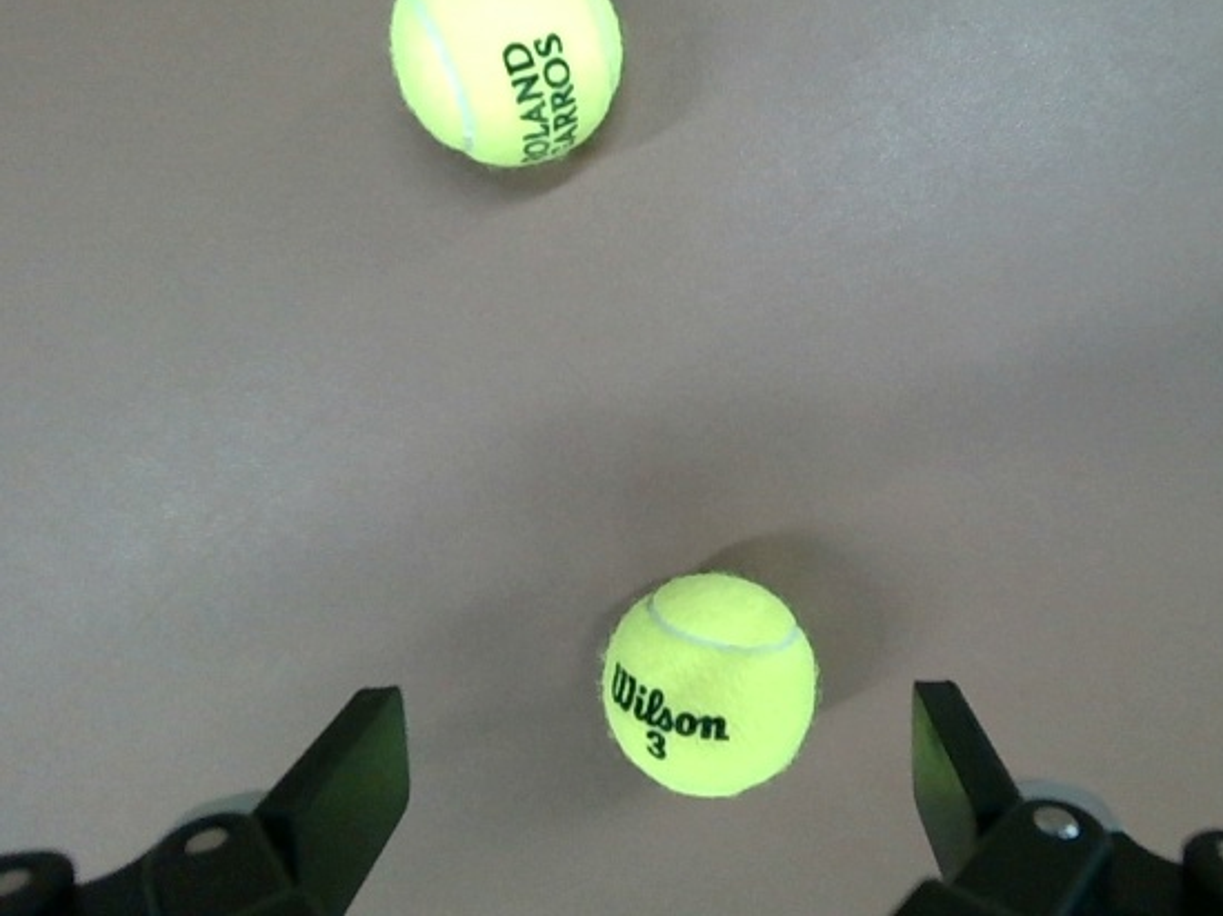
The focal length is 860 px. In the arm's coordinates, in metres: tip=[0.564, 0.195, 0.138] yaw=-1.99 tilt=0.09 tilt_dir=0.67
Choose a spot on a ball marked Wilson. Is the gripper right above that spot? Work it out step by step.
Ball marked Wilson: at (710, 685)
Going straight down, the gripper lands at: (712, 524)
Gap right in the picture: about 0.003 m
Gap up in the picture: about -0.034 m
Picture right, in the arm's axes = (cos(yaw), sin(yaw)) = (cos(-1.99), sin(-1.99)) = (-0.407, -0.913)
Picture up, in the arm's axes = (-sin(yaw), cos(yaw)) = (0.913, -0.407)
Move = gap right * picture right + gap up * picture up = 0.003 * (-0.407, -0.913) + (-0.034) * (0.913, -0.407) = (-0.032, 0.011) m
New position = tip + move = (0.564, 0.195) + (-0.032, 0.011) = (0.532, 0.206) m
Length of the move = sqrt((-0.032)^2 + 0.011^2) = 0.034 m
Lined up (within 0.02 m)? 0.034 >= 0.02, so no
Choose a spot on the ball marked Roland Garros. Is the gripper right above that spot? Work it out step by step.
Ball marked Roland Garros: at (508, 43)
Going straight down, the gripper lands at: (712, 524)
Gap right in the picture: about -0.048 m
Gap up in the picture: about 0.147 m
Picture right, in the arm's axes = (cos(yaw), sin(yaw)) = (cos(-1.99), sin(-1.99)) = (-0.407, -0.913)
Picture up, in the arm's axes = (-sin(yaw), cos(yaw)) = (0.913, -0.407)
Move = gap right * picture right + gap up * picture up = -0.048 * (-0.407, -0.913) + 0.147 * (0.913, -0.407) = (0.154, -0.016) m
New position = tip + move = (0.564, 0.195) + (0.154, -0.016) = (0.718, 0.179) m
Length of the move = sqrt(0.154^2 + (-0.016)^2) = 0.155 m
Lined up (within 0.02 m)? 0.155 >= 0.02, so no
